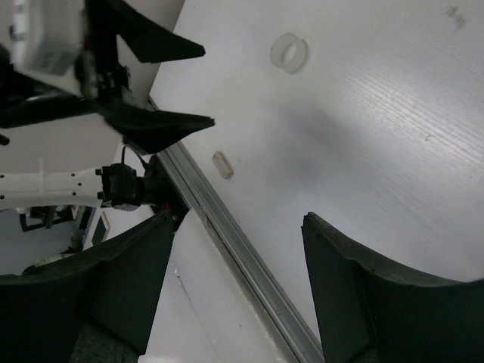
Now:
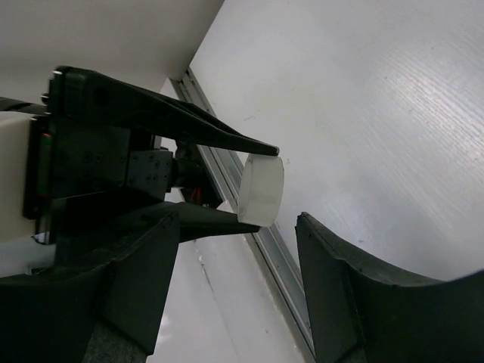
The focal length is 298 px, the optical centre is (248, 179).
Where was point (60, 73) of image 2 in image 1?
moved
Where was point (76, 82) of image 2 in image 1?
moved
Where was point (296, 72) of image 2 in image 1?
[235, 80]
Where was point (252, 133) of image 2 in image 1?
[207, 141]
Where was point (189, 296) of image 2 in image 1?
[169, 312]
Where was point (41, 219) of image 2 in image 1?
moved
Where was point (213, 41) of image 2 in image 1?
[167, 68]
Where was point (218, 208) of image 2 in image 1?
[186, 216]
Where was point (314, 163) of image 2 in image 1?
[260, 156]
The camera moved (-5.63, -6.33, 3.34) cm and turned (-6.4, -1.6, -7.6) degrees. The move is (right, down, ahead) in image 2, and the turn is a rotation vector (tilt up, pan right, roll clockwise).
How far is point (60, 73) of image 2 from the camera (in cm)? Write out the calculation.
Match in image 1: it moved, so can't triangulate
Depth by eye ≈ 12.7 cm
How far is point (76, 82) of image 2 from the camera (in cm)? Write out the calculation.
Match in image 1: it moved, so can't triangulate
Depth by eye ≈ 12.6 cm
